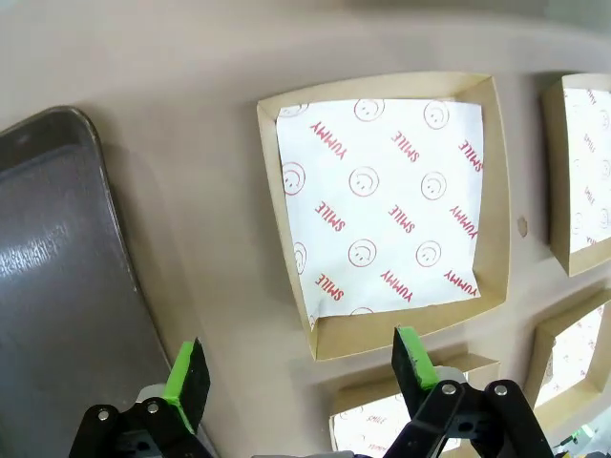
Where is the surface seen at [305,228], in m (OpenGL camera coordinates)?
(0.000, 0.003, -0.198)

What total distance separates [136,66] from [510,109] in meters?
0.236

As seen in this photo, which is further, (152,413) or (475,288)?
(475,288)

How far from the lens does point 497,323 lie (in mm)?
236

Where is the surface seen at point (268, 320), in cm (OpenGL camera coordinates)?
(-2.3, -5.4, -21.1)

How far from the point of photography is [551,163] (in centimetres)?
20.3

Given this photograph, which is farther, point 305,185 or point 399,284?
point 399,284

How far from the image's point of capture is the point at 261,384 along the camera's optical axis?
0.223m

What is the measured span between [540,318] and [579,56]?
225mm

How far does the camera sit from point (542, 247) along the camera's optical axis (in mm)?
225

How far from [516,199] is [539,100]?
0.076 metres

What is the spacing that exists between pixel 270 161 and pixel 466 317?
15.4 cm

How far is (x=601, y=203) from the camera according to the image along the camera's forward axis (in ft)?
0.732

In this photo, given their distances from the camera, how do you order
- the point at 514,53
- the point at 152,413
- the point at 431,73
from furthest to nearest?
the point at 514,53 > the point at 431,73 > the point at 152,413

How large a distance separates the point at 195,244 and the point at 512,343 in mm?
258

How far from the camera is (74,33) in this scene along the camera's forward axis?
0.152 m

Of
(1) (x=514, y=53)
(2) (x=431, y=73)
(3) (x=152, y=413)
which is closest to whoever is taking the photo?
(3) (x=152, y=413)

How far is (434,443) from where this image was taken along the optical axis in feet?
0.243

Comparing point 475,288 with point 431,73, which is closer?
point 431,73

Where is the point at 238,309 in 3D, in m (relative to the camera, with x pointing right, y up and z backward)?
(-0.041, -0.047, -0.207)

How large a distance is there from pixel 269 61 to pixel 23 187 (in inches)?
6.88

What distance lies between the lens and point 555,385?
27.4cm

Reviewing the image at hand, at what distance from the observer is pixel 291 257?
19.1 centimetres
